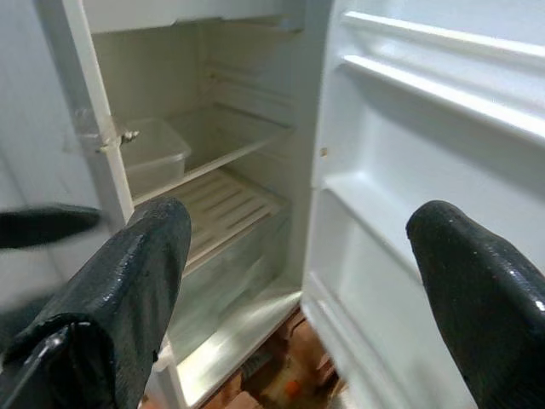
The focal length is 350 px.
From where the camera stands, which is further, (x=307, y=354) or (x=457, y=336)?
(x=307, y=354)

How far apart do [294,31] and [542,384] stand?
541 mm

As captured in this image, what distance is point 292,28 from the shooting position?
0.515 m

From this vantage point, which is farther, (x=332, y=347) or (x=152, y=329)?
(x=332, y=347)

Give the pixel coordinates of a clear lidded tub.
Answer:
(157, 154)

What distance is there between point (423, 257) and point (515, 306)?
0.034m

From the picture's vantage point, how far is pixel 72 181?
1.069ft

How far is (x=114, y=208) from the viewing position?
0.297 m

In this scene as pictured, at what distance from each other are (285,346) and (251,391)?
0.453ft

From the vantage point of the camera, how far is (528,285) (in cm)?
6.3

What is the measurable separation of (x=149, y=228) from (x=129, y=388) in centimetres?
3.2

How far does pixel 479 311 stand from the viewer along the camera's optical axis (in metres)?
0.071

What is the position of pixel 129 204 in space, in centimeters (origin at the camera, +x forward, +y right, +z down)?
(29.9, -12.4, 0.5)

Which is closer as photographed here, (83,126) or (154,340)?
(154,340)

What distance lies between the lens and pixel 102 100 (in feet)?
0.829

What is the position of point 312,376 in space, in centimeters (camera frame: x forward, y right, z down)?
(79.2, 9.7, 41.2)

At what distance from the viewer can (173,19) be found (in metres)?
0.387

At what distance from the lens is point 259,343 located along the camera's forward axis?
2.255 ft
